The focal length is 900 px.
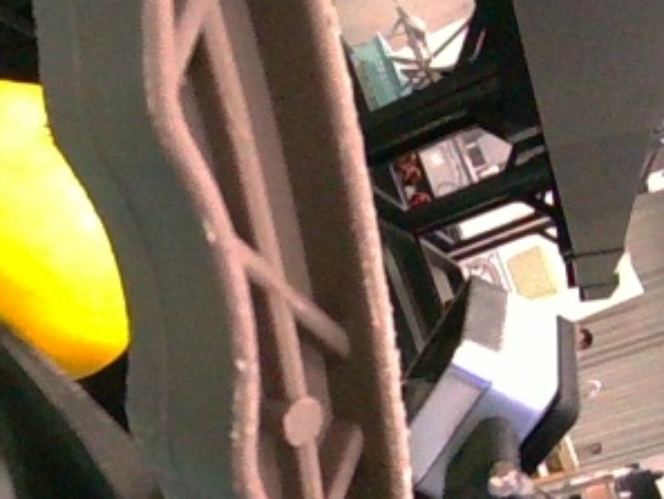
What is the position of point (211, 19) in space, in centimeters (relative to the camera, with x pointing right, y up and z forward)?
(-0.9, 1.6, 6.5)

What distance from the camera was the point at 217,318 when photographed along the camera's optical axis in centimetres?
6.1

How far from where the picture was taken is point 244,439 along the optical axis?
61 millimetres

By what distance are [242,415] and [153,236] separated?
0.046 feet

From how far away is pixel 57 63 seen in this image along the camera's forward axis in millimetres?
64

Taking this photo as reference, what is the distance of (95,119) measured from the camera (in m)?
0.063

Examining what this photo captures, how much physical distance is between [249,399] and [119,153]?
1.9 centimetres

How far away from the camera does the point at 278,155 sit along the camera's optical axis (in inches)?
2.68

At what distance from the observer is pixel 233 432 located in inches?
2.38

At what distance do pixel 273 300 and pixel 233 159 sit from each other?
0.035 feet

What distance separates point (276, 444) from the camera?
0.065m

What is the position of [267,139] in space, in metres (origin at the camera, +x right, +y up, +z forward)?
(-0.005, 0.008, 0.068)

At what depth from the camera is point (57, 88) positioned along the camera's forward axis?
6.4cm

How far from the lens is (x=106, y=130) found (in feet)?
0.205

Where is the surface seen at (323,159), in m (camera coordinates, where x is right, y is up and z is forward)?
(-0.001, 0.006, 0.066)
